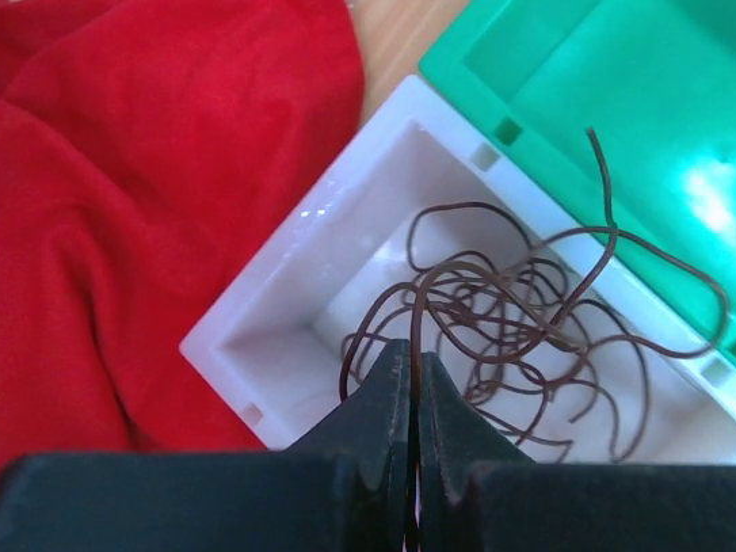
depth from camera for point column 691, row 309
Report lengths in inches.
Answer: 6.0 in.
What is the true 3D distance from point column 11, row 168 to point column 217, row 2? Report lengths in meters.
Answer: The distance is about 0.110 m.
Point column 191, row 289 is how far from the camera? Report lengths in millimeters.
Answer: I'd estimate 236 mm.
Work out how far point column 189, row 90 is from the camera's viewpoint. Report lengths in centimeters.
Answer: 25.0 cm from the camera.
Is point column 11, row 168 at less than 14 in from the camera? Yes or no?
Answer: yes
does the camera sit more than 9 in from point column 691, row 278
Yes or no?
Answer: no
